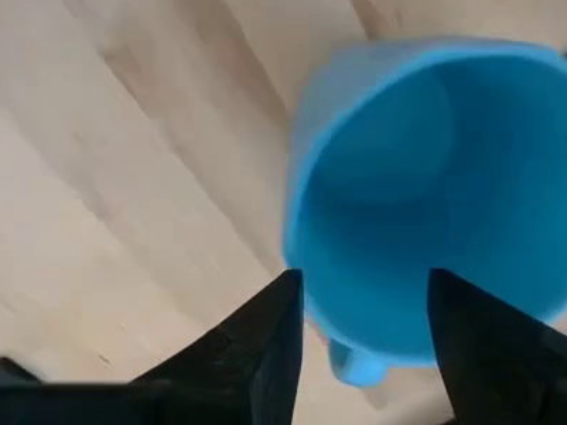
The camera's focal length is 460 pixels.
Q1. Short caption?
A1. Gripper over a blue mug

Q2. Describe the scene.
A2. A wrist camera looks down at an empty blue mug on a pale wooden surface. Black gripper fingers reach in from the bottom edge, and the mug is partly cut off by the right side of the view.

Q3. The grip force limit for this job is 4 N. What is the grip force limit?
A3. The grip force limit is 4 N.

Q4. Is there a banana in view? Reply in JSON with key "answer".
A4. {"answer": "no"}

Q5. the empty sky-blue ceramic mug near (458, 192) further from lens than the spot at (540, 300)
A5. yes

